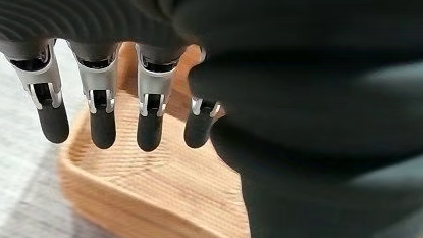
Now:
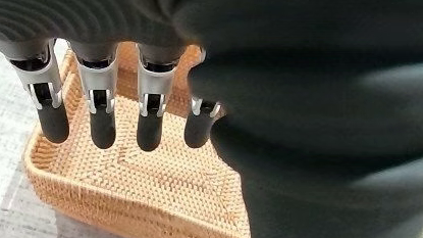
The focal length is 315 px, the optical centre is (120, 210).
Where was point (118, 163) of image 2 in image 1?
[143, 171]
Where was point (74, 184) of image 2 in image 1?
[106, 184]
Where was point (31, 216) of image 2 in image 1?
[48, 212]
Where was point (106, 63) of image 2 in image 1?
on the gripper
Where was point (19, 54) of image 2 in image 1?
on the gripper
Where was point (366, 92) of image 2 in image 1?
on the gripper
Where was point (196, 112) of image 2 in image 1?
on the gripper
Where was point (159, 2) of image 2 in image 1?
on the gripper
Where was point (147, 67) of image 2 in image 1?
on the gripper
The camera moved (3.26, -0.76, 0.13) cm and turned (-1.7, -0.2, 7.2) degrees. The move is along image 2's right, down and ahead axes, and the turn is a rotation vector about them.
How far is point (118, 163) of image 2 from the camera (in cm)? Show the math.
Same point in image 1: (143, 171)
Lens distortion: small
With the camera's turn undone = (143, 171) rotated by (1.7, 0.2, -7.2) degrees = (139, 159)
Disparity in x = 139 - 118 = 21 px
Pixels from centre = 139 - 120 = 19 px
Depth = (focal length * move right - pixels from centre * move ahead) / disparity = (315 * 3.26 - 19 * 0.13) / 21 = (1026.9 - 2.47) / 21 = 1024.43 / 21 = 48.8 cm
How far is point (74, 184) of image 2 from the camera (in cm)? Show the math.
Same point in image 1: (106, 184)
Lens distortion: small
With the camera's turn undone = (106, 184) rotated by (1.7, 0.2, -7.2) degrees = (103, 176)
Disparity in x = 103 - 74 = 29 px
Pixels from centre = 103 - 120 = -17 px
Depth = (focal length * move right - pixels from centre * move ahead) / disparity = (315 * 3.26 - (-17) * 0.13) / 29 = (1026.9 - (-2.21)) / 29 = 1029.11 / 29 = 35.5 cm
